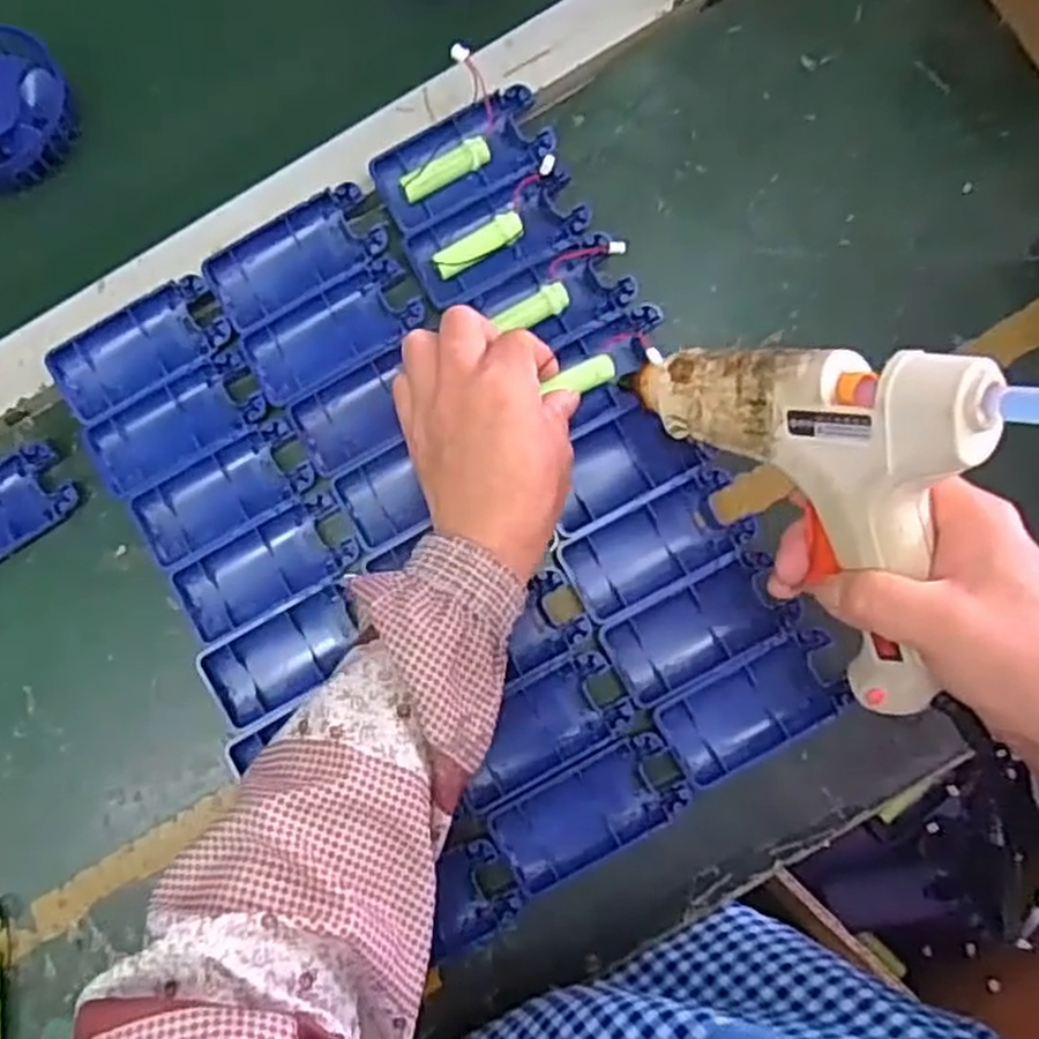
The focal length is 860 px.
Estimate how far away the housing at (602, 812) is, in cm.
42.5
